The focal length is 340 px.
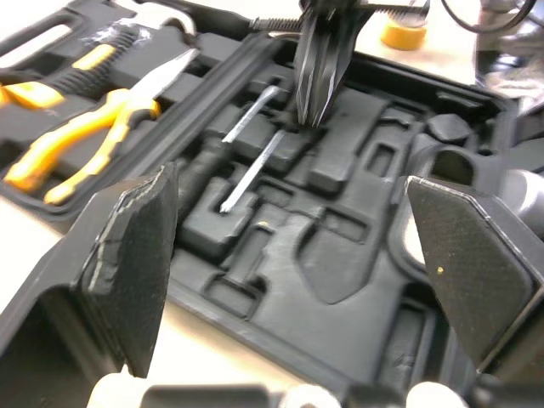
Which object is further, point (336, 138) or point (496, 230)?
point (336, 138)

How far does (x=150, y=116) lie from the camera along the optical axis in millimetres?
228

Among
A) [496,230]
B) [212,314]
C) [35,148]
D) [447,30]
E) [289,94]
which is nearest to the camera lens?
[496,230]

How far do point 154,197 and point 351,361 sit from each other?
0.119 m

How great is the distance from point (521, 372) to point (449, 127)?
0.208m

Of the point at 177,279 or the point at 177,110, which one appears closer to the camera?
the point at 177,279

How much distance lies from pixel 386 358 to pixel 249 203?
0.351 feet

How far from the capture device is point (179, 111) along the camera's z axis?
225 mm

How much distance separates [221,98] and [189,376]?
0.578 feet

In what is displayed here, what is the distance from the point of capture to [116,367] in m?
0.065

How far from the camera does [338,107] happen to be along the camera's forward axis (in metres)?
0.241

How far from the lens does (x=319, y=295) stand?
171 mm

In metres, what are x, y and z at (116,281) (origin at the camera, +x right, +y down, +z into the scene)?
(-0.028, 0.014, 0.059)

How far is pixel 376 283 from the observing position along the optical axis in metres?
0.169

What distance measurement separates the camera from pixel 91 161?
0.658 feet

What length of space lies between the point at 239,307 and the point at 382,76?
0.205m

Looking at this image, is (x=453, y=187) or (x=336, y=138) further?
(x=336, y=138)

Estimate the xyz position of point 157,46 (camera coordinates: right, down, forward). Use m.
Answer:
(-0.094, -0.128, 0.271)

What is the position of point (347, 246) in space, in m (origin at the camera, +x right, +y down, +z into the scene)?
(0.043, 0.025, 0.192)

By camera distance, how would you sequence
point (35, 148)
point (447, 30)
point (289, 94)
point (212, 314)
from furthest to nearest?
point (447, 30)
point (289, 94)
point (35, 148)
point (212, 314)

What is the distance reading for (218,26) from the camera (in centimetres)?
29.8

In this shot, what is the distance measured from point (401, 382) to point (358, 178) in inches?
4.79

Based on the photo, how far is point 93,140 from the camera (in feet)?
0.713
